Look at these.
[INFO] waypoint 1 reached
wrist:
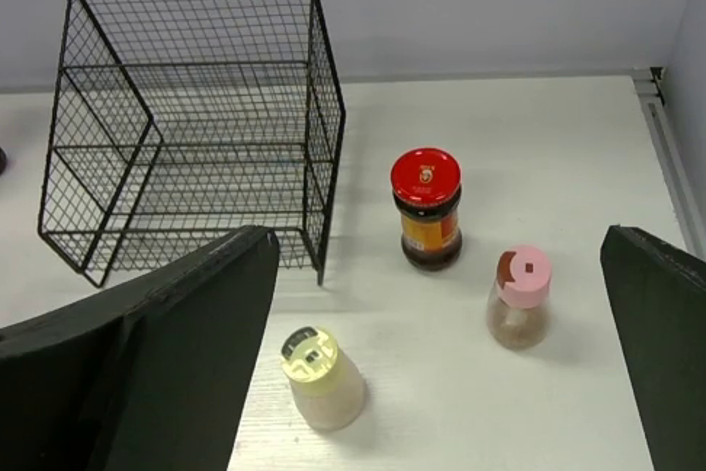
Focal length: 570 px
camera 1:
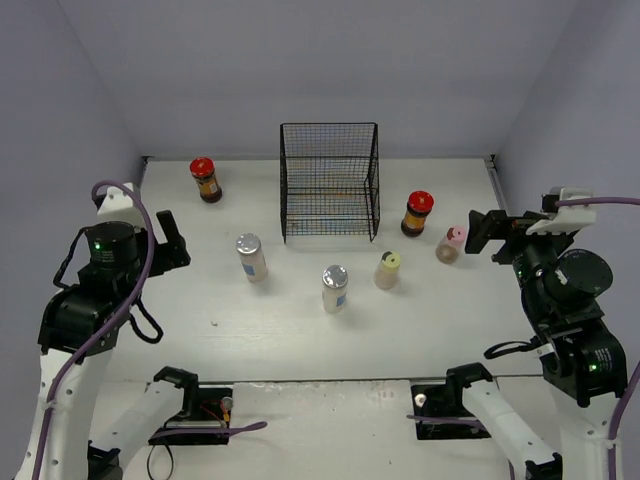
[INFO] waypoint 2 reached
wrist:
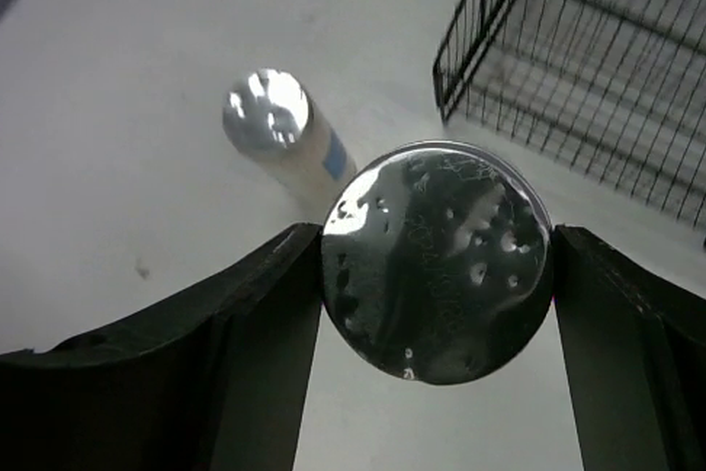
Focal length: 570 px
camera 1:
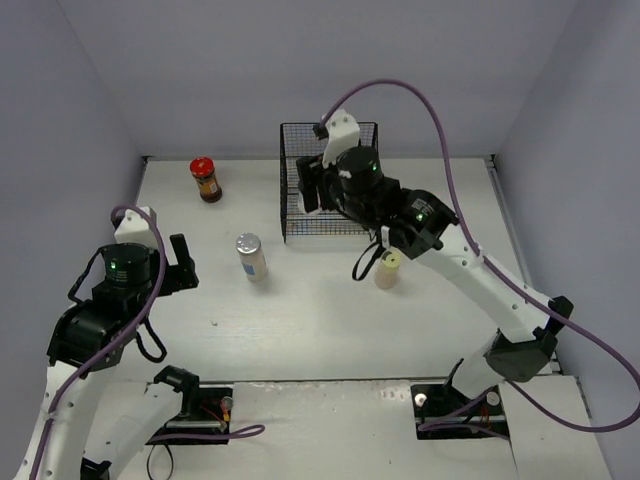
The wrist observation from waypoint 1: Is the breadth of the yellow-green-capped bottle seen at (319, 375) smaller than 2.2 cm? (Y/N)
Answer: N
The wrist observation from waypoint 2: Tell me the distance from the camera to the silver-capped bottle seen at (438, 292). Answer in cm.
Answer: The depth is 13.2 cm.
